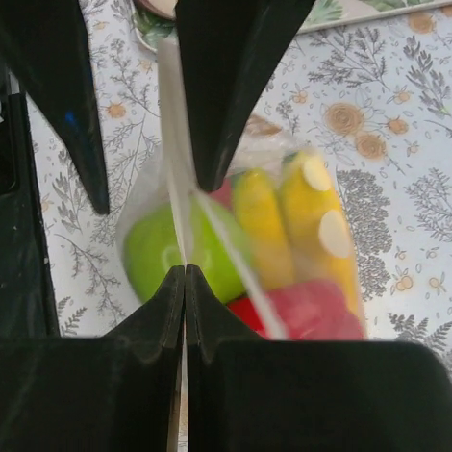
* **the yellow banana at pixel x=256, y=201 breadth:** 2 centimeters
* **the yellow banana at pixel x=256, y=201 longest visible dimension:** 7 centimeters
